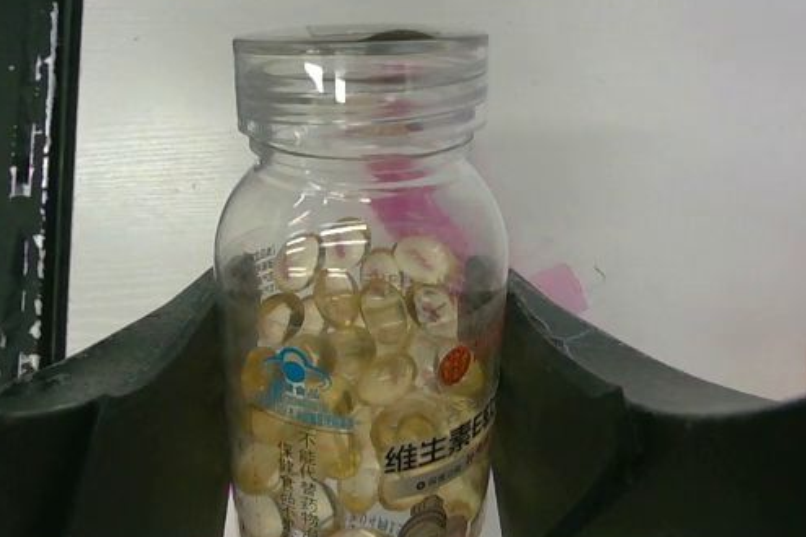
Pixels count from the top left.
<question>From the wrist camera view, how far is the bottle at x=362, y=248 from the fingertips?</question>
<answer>The Euclidean distance from the gripper fingertips to the bottle at x=362, y=248 is 0.064 meters.</answer>
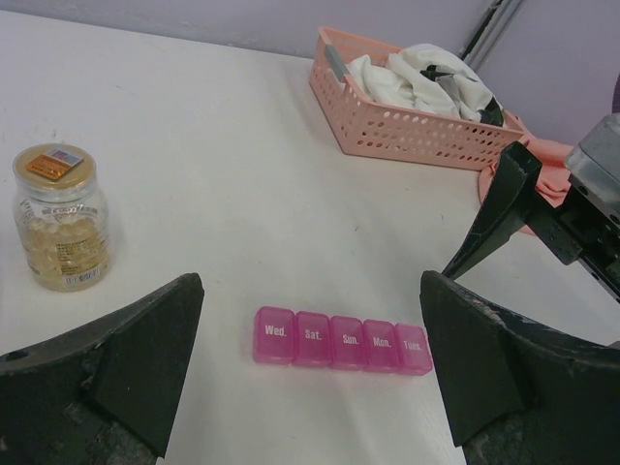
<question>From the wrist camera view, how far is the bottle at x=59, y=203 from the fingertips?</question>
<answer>The Euclidean distance from the gripper fingertips to the bottle at x=59, y=203 is 0.162 meters.</answer>
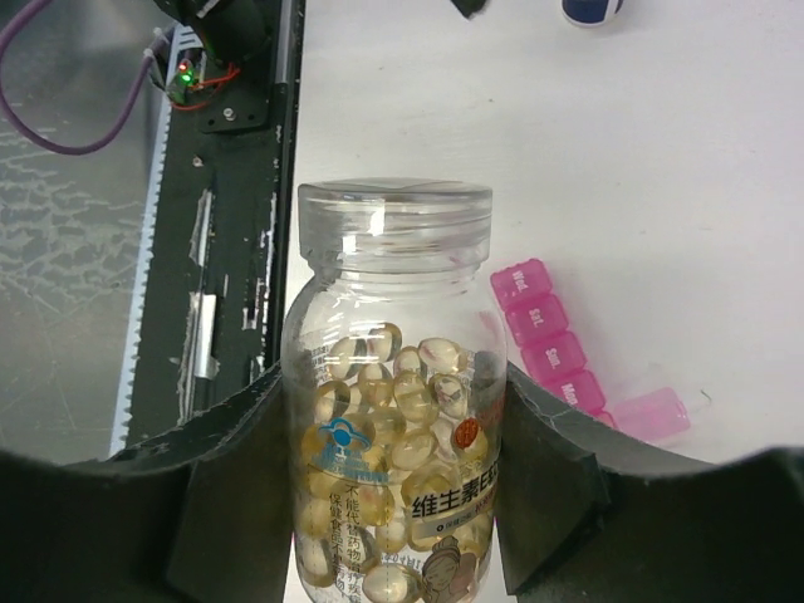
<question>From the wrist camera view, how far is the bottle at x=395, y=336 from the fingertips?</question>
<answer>The Euclidean distance from the gripper fingertips to the bottle at x=395, y=336 is 0.064 meters.</answer>
